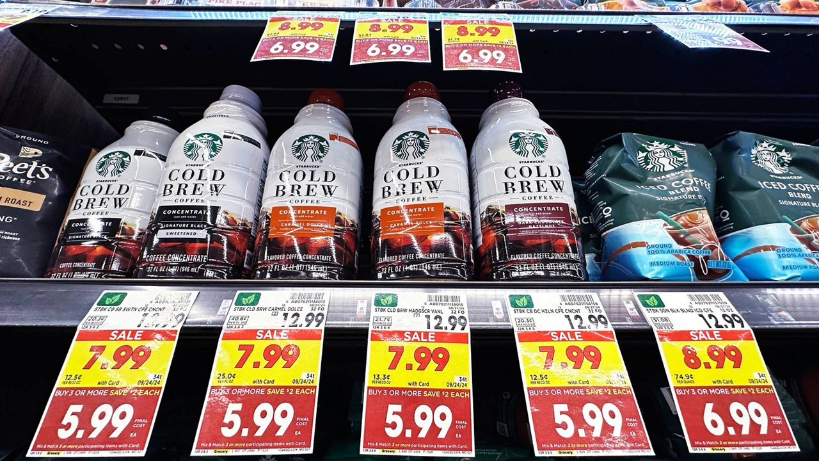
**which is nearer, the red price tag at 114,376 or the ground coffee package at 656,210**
the red price tag

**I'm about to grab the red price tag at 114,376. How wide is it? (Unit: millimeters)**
approximately 88 millimeters

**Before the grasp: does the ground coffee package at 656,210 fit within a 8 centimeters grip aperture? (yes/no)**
no

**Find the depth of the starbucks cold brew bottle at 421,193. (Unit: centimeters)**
approximately 57.7 centimeters

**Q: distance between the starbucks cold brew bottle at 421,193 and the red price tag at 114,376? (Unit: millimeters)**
approximately 341 millimeters

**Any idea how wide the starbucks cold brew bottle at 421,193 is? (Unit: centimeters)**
approximately 10.7 centimeters

